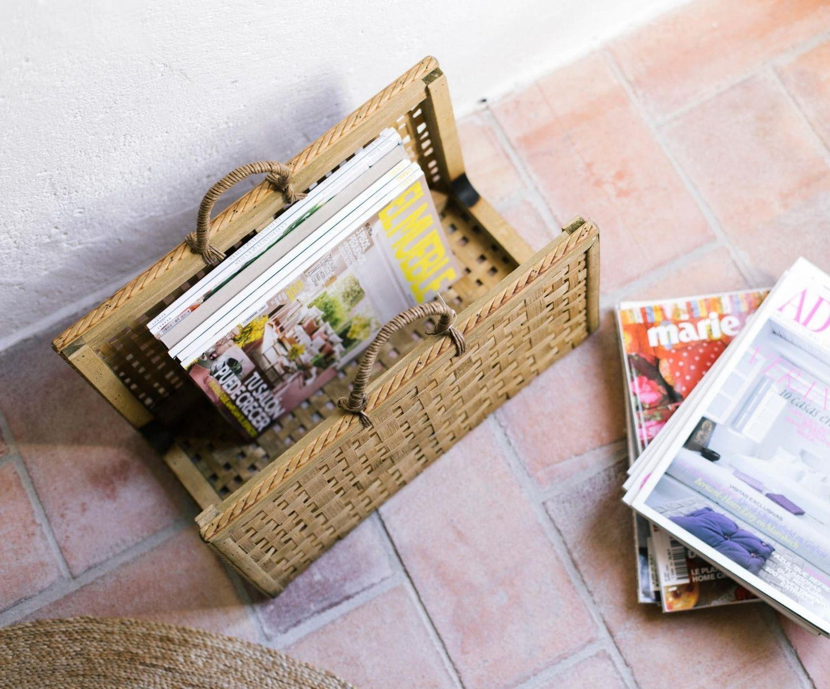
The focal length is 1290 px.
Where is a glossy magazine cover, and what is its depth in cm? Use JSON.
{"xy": [656, 405], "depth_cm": 122.6}
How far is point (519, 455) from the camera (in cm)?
126.6
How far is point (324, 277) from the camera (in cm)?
113.8
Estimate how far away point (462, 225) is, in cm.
127.5
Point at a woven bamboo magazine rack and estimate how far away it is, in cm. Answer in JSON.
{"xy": [406, 377], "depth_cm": 105.7}
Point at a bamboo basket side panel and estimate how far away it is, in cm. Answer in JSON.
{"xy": [417, 425], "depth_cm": 114.7}
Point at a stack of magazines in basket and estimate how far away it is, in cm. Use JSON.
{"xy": [309, 289], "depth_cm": 113.6}
